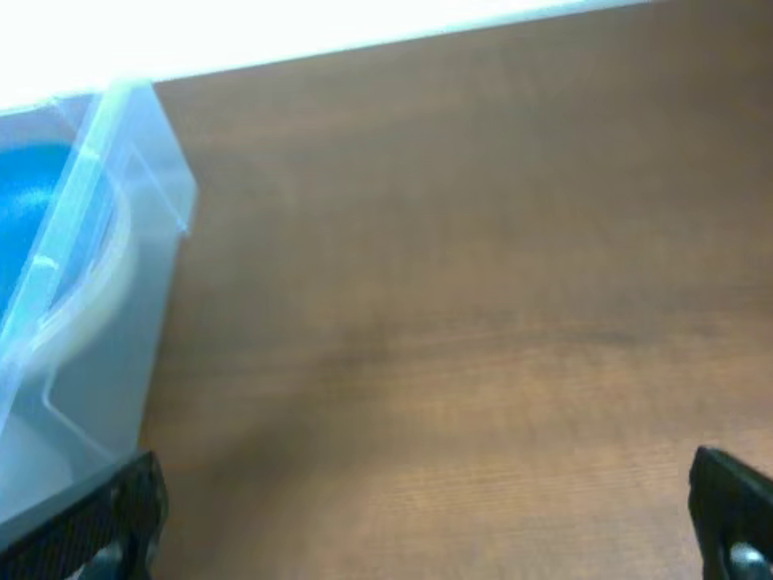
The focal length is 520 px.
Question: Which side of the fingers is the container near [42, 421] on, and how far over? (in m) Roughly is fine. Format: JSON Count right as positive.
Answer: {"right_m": -0.18}

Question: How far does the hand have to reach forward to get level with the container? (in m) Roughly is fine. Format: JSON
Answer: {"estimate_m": 0.12}

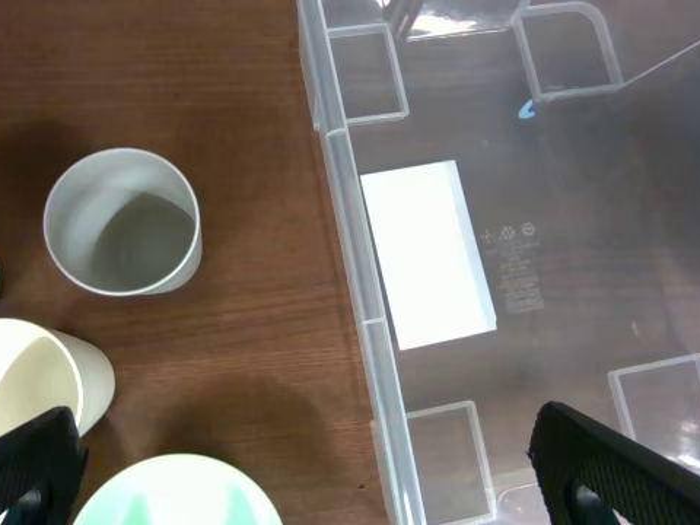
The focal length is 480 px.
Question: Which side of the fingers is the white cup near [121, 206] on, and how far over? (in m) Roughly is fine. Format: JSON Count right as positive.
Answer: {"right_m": -0.12}

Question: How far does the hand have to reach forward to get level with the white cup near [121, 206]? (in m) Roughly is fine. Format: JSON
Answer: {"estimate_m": 0.21}

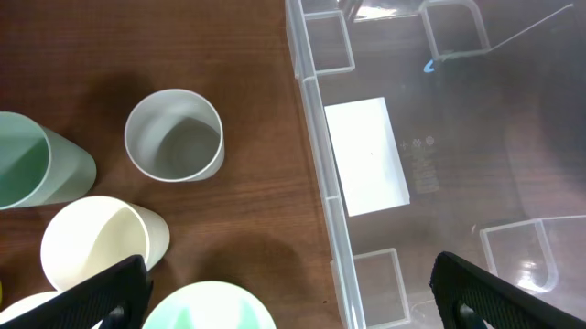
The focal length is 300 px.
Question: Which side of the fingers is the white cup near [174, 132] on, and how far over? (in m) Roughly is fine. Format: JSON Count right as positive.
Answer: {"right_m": -0.12}

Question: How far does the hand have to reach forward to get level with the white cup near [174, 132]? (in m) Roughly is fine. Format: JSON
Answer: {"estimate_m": 0.22}

